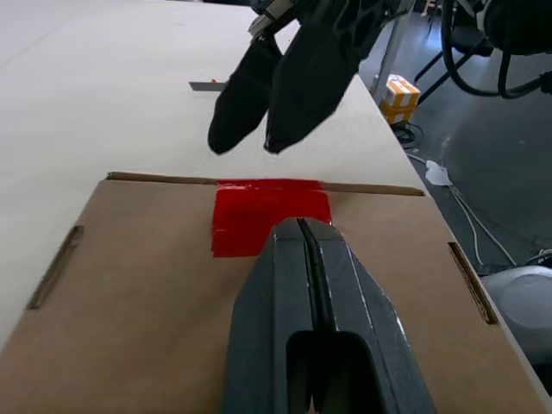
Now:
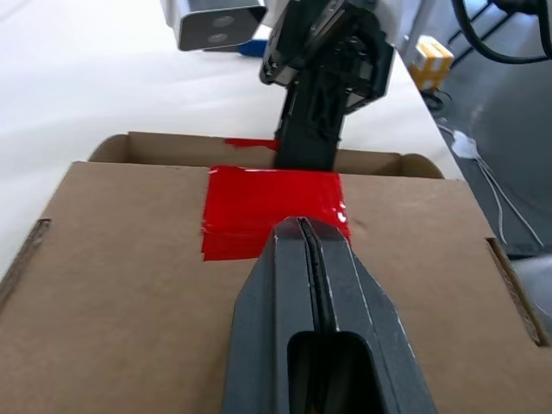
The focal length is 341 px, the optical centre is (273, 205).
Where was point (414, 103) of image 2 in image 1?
[385, 134]
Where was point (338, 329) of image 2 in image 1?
on the gripper
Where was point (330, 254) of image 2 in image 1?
on the gripper
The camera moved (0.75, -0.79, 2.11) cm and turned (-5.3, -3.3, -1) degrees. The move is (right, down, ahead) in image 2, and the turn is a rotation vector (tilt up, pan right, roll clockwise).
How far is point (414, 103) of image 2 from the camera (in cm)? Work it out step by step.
Same point in image 1: (385, 134)
Lens distortion: small
Corrected for the turn = (385, 134) rotated by (5.3, 3.3, 1) degrees = (412, 101)
Disparity in x = 412 - 414 = -2 px, too small to triangulate
Depth by eye ≈ 28.0 cm
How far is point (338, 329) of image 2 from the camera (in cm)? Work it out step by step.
Same point in image 1: it moves with the camera, so can't triangulate
Depth by eye ≈ 5.7 cm
